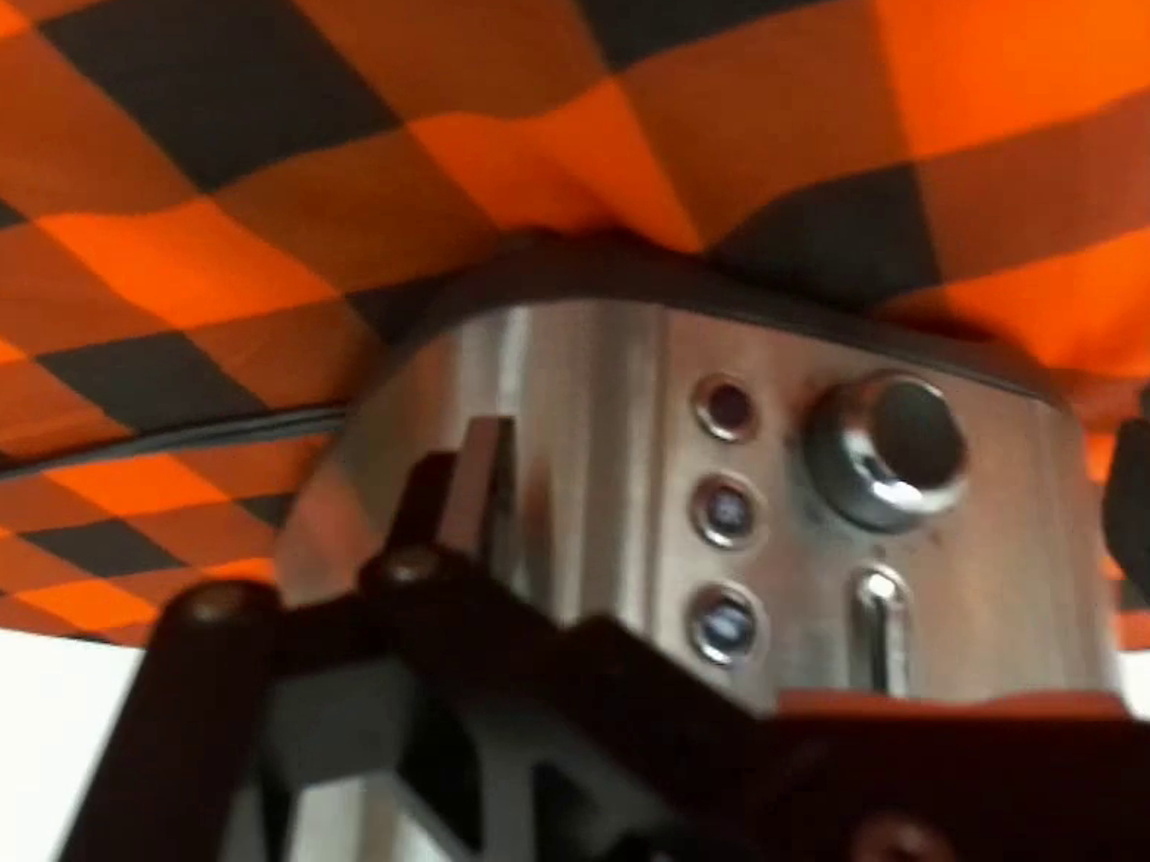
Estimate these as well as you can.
Before I pick it up, is the dark round knob at 887,453 wider than 0.04 m? Return a boolean.
false
Find the depth of the dark round knob at 887,453. In m, please. Roughly is fine. Leave out the unit.
0.17
